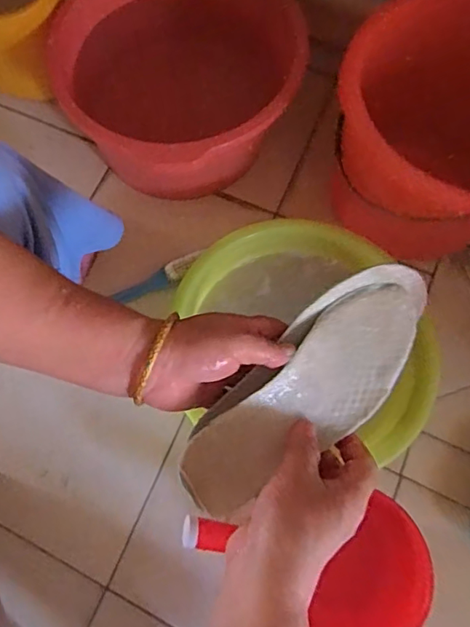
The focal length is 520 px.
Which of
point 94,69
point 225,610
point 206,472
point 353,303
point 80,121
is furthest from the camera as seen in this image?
point 94,69

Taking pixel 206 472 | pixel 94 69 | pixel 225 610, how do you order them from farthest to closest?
pixel 94 69, pixel 206 472, pixel 225 610

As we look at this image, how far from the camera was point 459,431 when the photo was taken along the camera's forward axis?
2.623 ft

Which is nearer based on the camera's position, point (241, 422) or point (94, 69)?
point (241, 422)

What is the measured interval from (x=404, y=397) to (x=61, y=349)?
19.24 inches

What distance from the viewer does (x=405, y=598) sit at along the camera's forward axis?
65.2 cm

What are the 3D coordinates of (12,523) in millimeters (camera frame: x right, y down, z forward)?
(-311, 286, 714)

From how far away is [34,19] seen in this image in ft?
2.252

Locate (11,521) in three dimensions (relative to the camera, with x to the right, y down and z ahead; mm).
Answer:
(-312, 284, 715)

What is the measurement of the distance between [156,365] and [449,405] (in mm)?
594

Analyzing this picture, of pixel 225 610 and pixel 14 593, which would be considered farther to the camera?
pixel 14 593

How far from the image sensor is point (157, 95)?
2.849 feet

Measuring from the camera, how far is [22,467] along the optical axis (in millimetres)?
739

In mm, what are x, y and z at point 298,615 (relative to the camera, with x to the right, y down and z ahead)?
(30, 157, 300)

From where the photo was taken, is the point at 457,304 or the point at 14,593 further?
the point at 457,304

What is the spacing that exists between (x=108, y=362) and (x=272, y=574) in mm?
153

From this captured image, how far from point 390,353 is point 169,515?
45.8 centimetres

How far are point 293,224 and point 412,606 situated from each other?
46.8 centimetres

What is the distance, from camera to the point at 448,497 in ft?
2.545

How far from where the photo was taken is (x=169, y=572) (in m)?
0.710

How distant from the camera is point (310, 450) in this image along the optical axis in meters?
0.366

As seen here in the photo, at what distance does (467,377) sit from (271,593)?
23.82 inches

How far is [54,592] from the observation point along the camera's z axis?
69.5 cm
